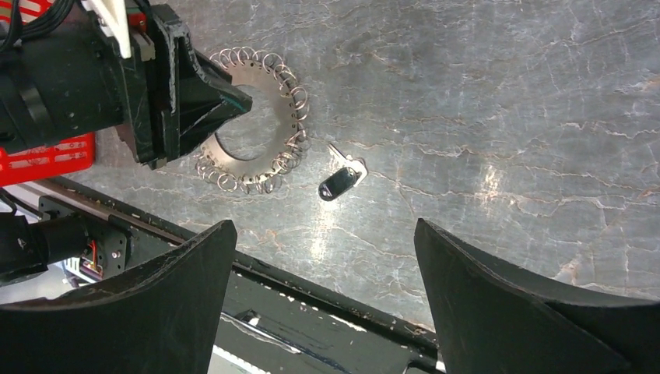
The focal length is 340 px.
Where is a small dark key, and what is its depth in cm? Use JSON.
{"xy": [342, 179], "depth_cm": 35.1}
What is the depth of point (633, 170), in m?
0.27
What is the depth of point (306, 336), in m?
0.40
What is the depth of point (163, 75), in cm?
18.1
